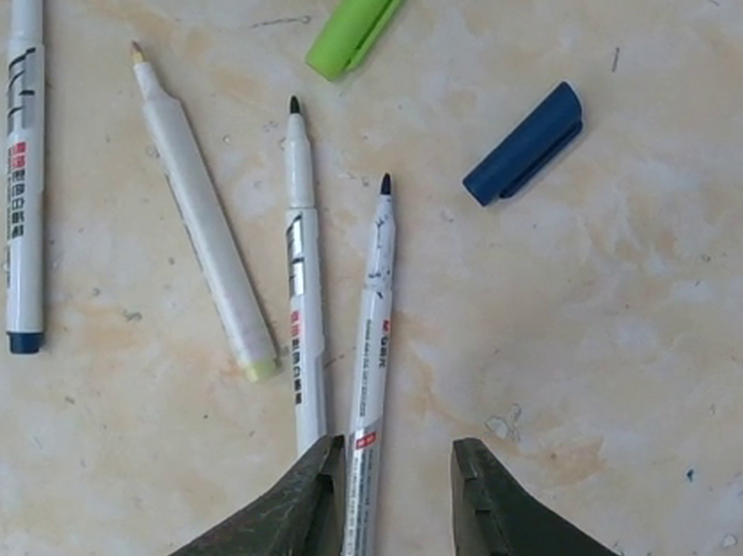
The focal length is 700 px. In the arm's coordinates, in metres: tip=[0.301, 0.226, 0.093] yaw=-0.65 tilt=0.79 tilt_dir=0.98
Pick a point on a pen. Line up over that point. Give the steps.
Pen: pixel (373, 339)
Spot straight below the gripper: (418, 393)
Error right in the picture ≈ -0.014 m
Error up in the picture ≈ 0.018 m
Picture right, in the arm's axes = (cos(yaw), sin(yaw)) = (cos(-0.65), sin(-0.65)) = (0.796, -0.605)
Picture up, in the arm's axes = (-sin(yaw), cos(yaw)) = (0.605, 0.796)
Move = error right · picture right + error up · picture up = -0.014 · (0.796, -0.605) + 0.018 · (0.605, 0.796) = (0.000, 0.023) m
New position = tip + move = (0.301, 0.226) + (0.000, 0.023) = (0.301, 0.249) m
Distance to move = √(0.000² + 0.023²) = 0.023 m
Lined up already (within 0.02 m)? 0.023 ≥ 0.02, so no
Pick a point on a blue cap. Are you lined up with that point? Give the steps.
Blue cap: pixel (554, 121)
Spot straight below the gripper: (418, 393)
Error right in the picture ≈ 0.039 m
Error up in the picture ≈ 0.084 m
Picture right, in the arm's axes = (cos(yaw), sin(yaw)) = (cos(-0.65), sin(-0.65)) = (0.796, -0.605)
Picture up, in the arm's axes = (-sin(yaw), cos(yaw)) = (0.605, 0.796)
Move = error right · picture right + error up · picture up = 0.039 · (0.796, -0.605) + 0.084 · (0.605, 0.796) = (0.082, 0.043) m
New position = tip + move = (0.301, 0.226) + (0.082, 0.043) = (0.383, 0.269) m
Distance to move = √(0.082² + 0.043²) = 0.093 m
Lined up (within 0.02 m)? 0.093 ≥ 0.02, so no
